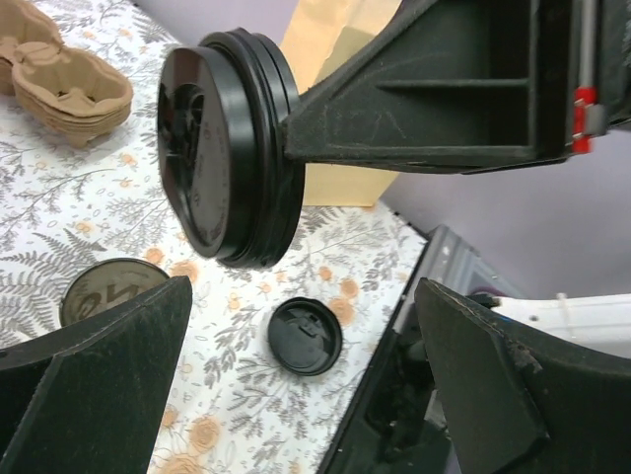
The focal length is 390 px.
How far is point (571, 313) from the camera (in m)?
0.362
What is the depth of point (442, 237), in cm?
68.8
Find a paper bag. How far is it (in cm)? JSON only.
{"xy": [327, 30], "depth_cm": 39.0}
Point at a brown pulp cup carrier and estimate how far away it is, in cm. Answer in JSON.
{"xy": [25, 24], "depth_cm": 46.4}
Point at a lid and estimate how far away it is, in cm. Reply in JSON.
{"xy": [303, 330], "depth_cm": 46.1}
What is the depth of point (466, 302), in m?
0.113
